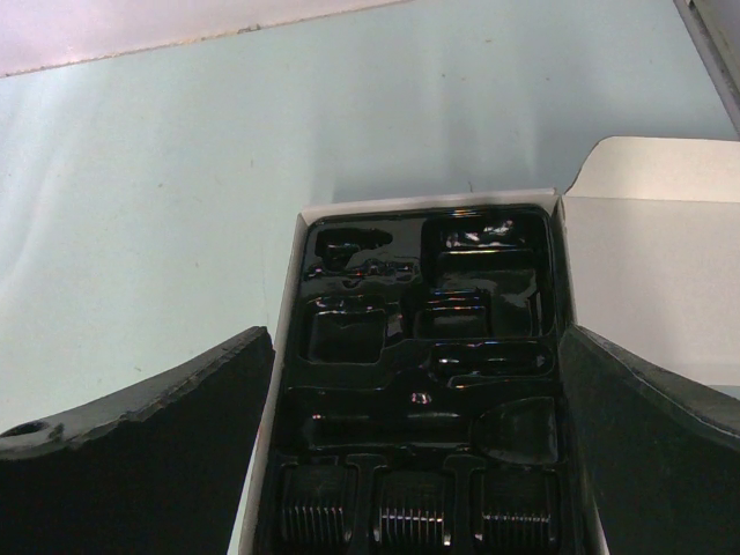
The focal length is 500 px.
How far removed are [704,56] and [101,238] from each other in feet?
2.124

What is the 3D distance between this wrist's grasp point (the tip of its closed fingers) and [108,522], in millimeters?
92

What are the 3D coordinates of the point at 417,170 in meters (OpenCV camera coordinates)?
(0.048, -0.104, 0.485)

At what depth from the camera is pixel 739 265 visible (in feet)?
1.052

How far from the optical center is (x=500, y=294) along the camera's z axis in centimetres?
36.8

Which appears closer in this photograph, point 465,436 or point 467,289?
point 465,436

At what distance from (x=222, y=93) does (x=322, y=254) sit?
0.331 meters

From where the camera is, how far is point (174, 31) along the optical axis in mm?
695

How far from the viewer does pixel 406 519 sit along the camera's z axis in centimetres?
28.9

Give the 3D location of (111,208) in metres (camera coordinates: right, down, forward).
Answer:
(-0.276, -0.074, 0.561)

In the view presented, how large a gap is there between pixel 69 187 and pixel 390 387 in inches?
18.60

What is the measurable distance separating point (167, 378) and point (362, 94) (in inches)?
19.86

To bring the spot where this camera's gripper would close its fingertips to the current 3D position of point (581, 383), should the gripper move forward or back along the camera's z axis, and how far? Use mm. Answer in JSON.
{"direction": "back", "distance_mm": 23}

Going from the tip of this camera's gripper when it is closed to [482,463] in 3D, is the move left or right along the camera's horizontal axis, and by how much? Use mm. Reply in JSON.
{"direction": "right", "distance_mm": 55}

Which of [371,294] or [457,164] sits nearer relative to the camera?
[371,294]

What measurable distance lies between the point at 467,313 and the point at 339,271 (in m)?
0.103

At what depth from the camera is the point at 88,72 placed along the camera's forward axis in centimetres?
70.7

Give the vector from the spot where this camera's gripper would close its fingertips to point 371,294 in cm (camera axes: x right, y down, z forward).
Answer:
(-1.2, -0.5, 22.1)

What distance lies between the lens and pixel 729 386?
28.8 cm

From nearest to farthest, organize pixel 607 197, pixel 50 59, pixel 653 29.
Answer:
pixel 607 197
pixel 653 29
pixel 50 59

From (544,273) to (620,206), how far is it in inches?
2.88

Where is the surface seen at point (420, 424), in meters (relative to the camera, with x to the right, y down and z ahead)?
(0.033, 0.095, 0.319)

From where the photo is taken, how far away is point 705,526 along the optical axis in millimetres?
70

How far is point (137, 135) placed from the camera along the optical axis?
2.011 ft

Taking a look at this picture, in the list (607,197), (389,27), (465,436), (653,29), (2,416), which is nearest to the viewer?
(465,436)

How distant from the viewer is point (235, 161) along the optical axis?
551 millimetres
